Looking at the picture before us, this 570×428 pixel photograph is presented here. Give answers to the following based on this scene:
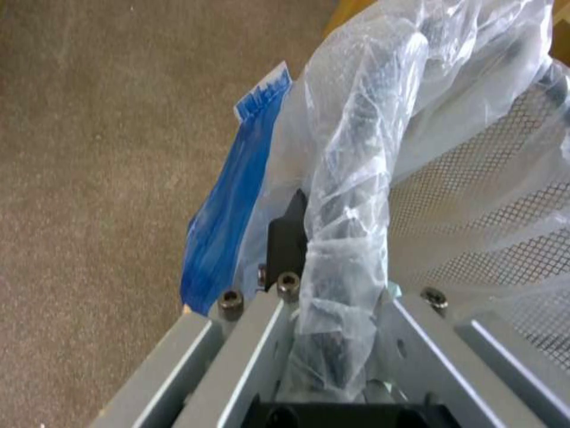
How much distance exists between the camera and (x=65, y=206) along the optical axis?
15.81 inches

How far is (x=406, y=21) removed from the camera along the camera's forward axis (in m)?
0.107

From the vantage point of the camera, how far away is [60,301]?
0.365 metres

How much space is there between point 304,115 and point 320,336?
6.7 centimetres

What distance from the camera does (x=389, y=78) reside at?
0.324 feet

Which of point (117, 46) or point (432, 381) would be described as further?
point (117, 46)

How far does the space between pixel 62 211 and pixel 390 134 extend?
45.4 cm

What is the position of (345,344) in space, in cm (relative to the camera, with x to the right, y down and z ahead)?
(2.0, 3.1, 9.2)

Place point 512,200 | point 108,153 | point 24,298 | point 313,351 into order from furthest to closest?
point 108,153 > point 24,298 > point 512,200 > point 313,351

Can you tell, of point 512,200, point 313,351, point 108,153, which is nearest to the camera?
point 313,351

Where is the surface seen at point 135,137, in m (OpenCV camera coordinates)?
(-0.246, -0.094, 0.482)

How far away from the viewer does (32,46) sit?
1.483 ft

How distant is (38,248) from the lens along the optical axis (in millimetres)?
373

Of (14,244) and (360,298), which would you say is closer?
(360,298)

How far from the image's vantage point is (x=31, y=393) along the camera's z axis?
32.7 cm

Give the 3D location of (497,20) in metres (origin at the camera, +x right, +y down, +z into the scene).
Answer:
(0.094, -0.063, 0.127)

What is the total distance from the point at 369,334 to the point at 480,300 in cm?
16.5

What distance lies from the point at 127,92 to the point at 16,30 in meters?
0.161

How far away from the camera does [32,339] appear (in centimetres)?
34.2

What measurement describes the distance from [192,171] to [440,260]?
0.411m

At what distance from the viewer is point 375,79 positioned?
98 millimetres

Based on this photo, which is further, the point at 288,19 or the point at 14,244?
the point at 288,19
